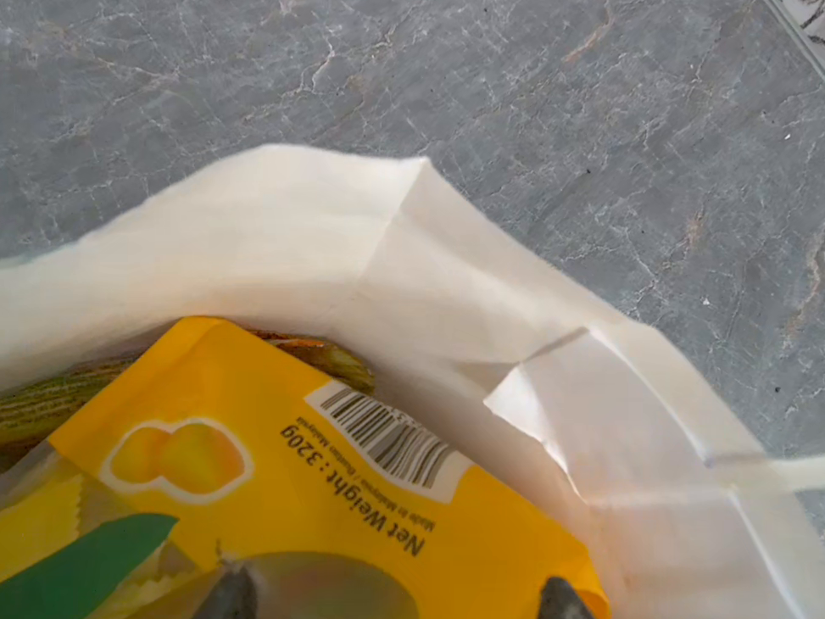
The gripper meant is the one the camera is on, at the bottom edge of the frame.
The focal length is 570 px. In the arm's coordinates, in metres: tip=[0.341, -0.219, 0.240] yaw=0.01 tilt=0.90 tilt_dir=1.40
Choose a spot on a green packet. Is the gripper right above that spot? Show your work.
Green packet: pixel (17, 407)
Going straight down, the gripper lands at: (284, 562)
Error right in the picture ≈ -0.086 m
Error up in the picture ≈ 0.040 m
Picture right, in the arm's axes = (cos(yaw), sin(yaw)) = (cos(0.01), sin(0.01)) = (1.000, 0.010)
Picture up, in the arm's axes = (-sin(yaw), cos(yaw)) = (-0.010, 1.000)
Move = error right × picture right + error up × picture up = -0.086 × (1.000, 0.010) + 0.040 × (-0.010, 1.000) = (-0.086, 0.039) m
Target = tip + move = (0.341, -0.219) + (-0.086, 0.039) = (0.255, -0.180) m
Length of the move = √((-0.086)² + 0.039²) = 0.094 m
Lined up (within 0.02 m)? 0.094 ≥ 0.02, so no
